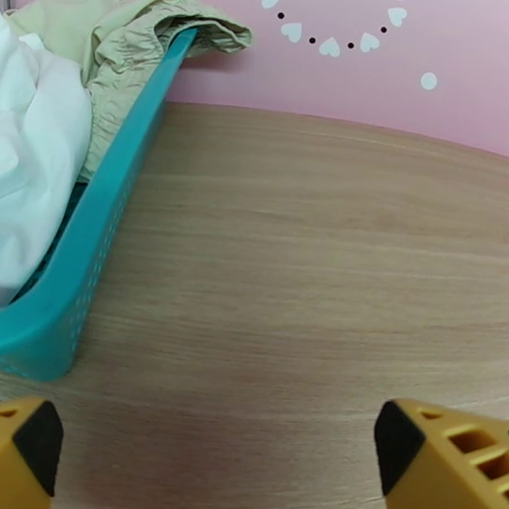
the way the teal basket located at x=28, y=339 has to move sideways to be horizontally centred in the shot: right.
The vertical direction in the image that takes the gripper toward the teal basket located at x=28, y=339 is up.
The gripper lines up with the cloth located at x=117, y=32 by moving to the left.
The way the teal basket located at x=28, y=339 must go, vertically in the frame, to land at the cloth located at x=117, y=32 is up.
